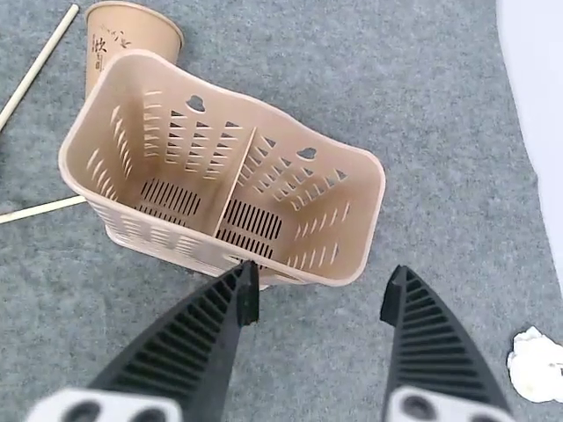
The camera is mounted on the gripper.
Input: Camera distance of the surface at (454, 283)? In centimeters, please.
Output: 40.4
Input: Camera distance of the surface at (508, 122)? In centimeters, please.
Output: 48.1
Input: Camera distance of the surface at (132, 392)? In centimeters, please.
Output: 7.9
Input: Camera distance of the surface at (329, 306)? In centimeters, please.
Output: 35.4
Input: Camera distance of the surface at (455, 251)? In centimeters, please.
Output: 41.2
